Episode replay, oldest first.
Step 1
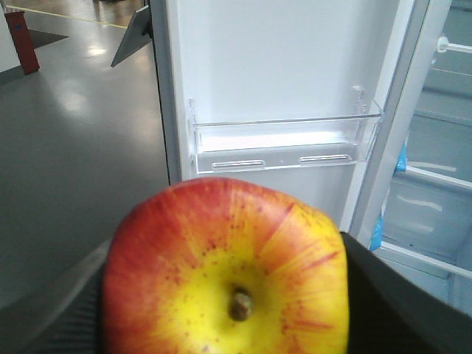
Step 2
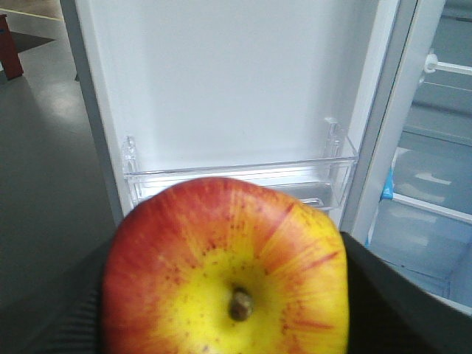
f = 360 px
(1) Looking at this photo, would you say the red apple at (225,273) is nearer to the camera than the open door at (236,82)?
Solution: yes
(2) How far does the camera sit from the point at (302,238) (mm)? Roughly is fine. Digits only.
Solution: 88
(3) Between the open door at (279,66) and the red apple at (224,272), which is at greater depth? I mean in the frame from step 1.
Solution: open door
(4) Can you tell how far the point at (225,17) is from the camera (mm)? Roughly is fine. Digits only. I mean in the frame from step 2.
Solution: 407
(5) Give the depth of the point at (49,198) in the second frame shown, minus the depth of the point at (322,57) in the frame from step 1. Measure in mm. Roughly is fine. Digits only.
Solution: 1593
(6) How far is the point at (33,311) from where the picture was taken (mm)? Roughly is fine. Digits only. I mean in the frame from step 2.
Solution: 70
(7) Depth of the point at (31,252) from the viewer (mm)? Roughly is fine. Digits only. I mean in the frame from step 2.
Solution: 1819
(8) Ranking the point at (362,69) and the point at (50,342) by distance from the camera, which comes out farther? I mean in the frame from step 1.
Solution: point at (362,69)
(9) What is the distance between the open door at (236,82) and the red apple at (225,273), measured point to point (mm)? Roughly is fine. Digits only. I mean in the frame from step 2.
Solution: 391
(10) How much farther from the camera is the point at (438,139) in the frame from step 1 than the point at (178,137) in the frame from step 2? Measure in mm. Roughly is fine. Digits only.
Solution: 555
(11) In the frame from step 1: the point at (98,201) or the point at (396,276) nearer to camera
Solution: point at (396,276)
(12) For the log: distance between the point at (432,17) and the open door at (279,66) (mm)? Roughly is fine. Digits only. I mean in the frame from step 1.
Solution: 217
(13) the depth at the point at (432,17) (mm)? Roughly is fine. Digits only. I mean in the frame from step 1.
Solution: 512
